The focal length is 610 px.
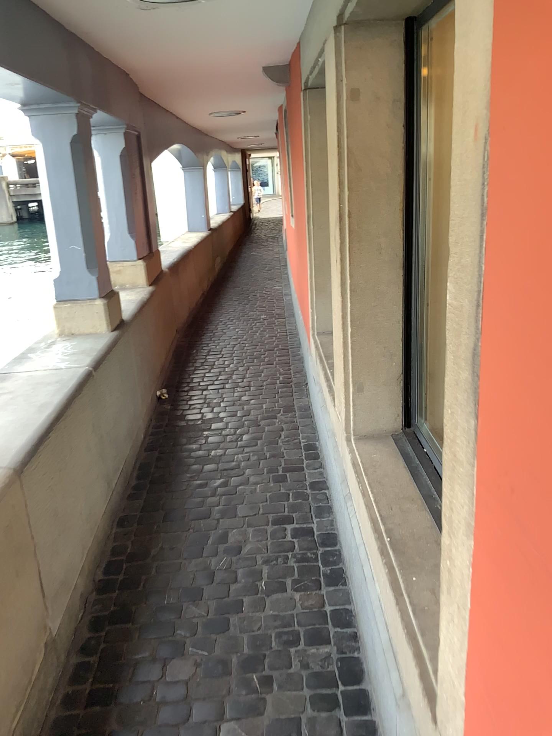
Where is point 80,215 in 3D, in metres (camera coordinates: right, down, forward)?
(-1.00, -0.74, 3.14)

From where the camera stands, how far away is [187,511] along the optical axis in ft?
9.20

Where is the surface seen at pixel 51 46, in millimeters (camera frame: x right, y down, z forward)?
(-906, -1275, 2488)

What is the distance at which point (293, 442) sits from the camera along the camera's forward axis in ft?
11.3

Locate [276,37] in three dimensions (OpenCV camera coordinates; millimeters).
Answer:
(6, -1643, 3121)

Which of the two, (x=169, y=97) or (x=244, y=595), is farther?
(x=169, y=97)

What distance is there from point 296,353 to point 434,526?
335 cm

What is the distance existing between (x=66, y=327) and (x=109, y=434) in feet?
2.26

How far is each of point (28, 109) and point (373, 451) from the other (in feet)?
7.32

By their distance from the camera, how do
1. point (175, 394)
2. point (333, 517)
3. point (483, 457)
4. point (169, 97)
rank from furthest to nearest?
point (169, 97) > point (175, 394) > point (333, 517) > point (483, 457)

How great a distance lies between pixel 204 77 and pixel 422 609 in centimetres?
383

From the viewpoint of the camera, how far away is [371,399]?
2197 millimetres

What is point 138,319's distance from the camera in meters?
4.09

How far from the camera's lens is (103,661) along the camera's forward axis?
1961 millimetres

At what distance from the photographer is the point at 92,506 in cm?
246

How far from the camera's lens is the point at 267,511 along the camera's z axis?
2.75m

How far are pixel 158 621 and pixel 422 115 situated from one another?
189 cm

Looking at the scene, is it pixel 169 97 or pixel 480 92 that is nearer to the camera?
pixel 480 92

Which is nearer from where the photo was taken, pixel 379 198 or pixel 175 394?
pixel 379 198

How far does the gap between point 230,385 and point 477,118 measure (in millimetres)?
3732

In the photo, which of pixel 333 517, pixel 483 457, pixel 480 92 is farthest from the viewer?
pixel 333 517

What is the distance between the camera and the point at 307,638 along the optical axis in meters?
2.00

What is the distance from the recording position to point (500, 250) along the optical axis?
0.64 m
